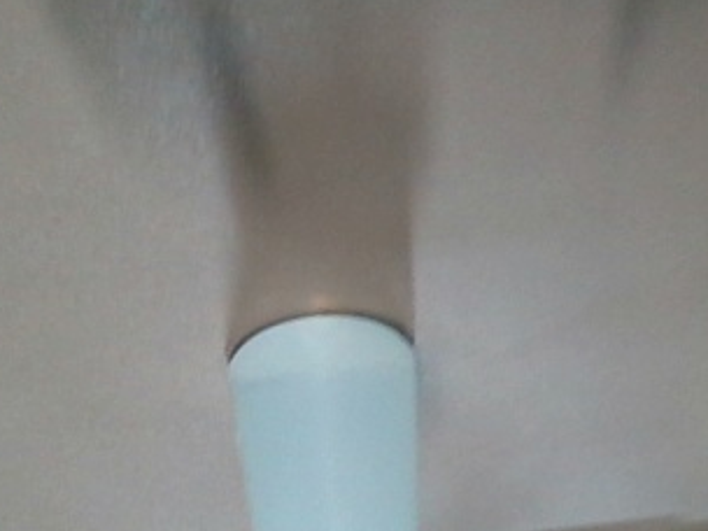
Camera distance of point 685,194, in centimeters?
About 28.5 centimeters.
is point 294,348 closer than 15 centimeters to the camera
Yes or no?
No.
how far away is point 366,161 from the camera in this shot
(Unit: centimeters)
About 26.0 centimeters.
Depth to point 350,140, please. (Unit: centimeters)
About 25.3 centimeters.
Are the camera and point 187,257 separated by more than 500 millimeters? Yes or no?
No.
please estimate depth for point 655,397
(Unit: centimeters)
About 42.5 centimeters.
